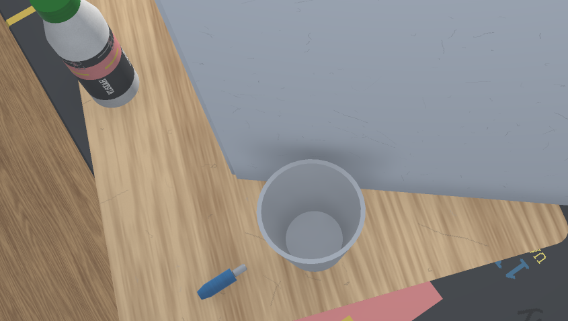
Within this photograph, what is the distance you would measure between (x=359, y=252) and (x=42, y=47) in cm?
33.3

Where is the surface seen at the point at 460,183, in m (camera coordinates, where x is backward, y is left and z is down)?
(-0.458, -0.128, 0.017)

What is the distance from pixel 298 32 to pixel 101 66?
235 millimetres

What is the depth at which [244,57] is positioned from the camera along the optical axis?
32.0 centimetres

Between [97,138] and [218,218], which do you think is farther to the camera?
[97,138]

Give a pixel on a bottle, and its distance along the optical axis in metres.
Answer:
(89, 50), 0.454 metres

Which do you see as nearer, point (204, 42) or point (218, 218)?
point (204, 42)

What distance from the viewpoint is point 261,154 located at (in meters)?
0.447

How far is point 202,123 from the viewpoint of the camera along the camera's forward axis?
523mm

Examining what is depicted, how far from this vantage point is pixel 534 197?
0.467m

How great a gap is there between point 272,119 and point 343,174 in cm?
6.3

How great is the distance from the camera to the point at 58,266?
1.209 metres

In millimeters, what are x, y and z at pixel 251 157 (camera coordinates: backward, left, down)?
(-454, 23, -2)

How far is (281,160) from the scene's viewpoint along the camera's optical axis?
1.489 ft

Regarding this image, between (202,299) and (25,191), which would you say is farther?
(25,191)

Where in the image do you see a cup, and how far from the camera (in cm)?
(311, 213), 48.4 cm

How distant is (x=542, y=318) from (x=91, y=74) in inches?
14.84

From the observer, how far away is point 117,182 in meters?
0.510

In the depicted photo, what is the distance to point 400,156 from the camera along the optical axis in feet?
1.380

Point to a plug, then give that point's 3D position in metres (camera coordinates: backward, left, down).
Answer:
(220, 282), at (-0.464, 0.047, 0.090)
